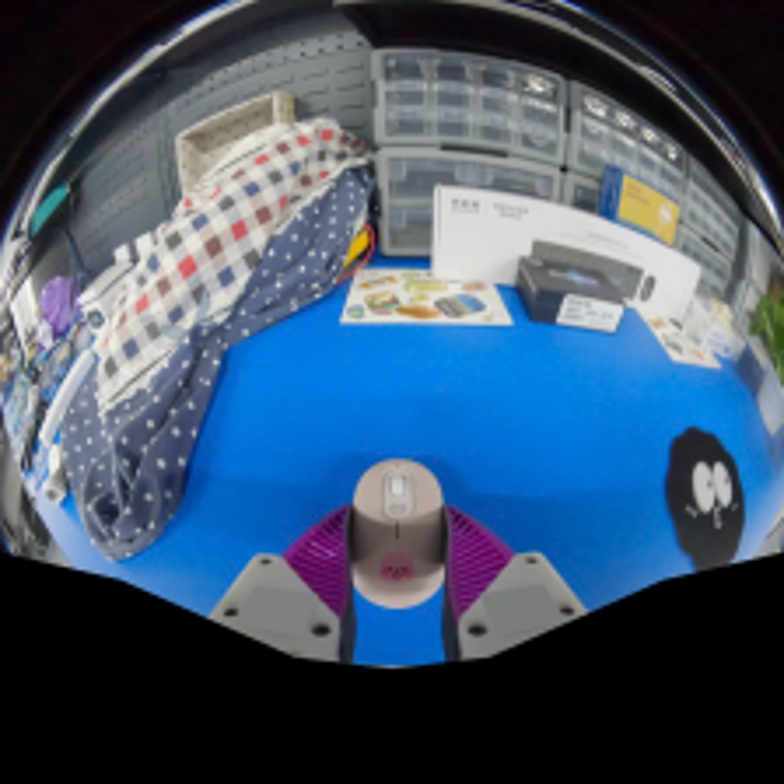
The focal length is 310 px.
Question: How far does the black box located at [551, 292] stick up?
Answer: Its top is 5.4 centimetres up.

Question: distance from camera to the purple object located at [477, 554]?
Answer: 10.4 centimetres from the camera.

